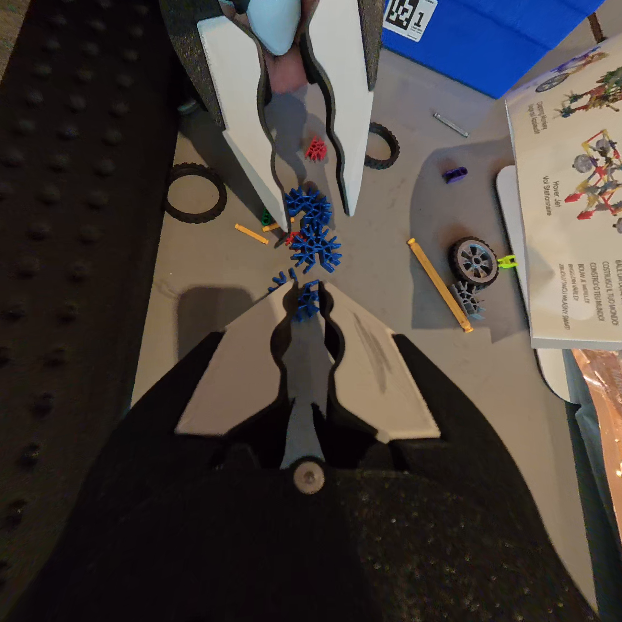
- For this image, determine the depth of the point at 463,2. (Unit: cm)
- about 22.1 cm
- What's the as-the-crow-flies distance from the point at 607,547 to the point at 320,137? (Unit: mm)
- about 381 mm
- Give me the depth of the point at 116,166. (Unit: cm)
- about 15.6 cm
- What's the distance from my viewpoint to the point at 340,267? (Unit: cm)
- about 19.8 cm
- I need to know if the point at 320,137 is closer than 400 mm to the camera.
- yes
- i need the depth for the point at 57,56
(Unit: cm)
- about 16.5 cm
